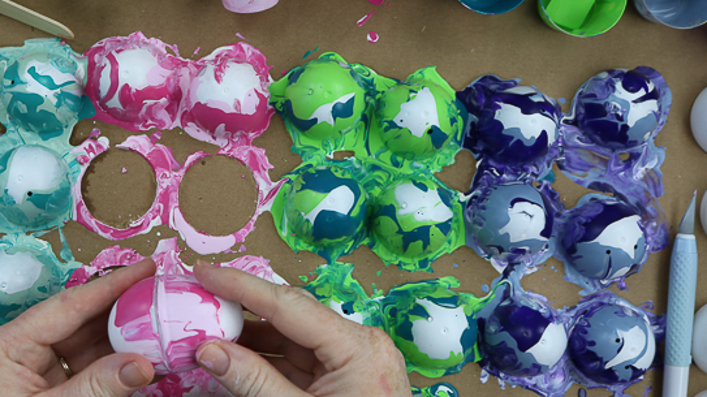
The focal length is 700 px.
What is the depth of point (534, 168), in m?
0.351
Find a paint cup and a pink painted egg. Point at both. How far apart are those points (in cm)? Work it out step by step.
Paint cup: at (600, 7), depth ≈ 35.1 cm
Pink painted egg: at (171, 322), depth ≈ 26.3 cm
Gap in the image plane ≈ 24.7 cm
Depth gap = 35.1 − 26.3 = 8.8 cm
Straight-line distance = √(gap in the image plane² + depth gap²) = √(24.7² + 8.8²) = 26.2 cm
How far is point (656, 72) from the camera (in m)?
0.354
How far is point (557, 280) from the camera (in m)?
0.348
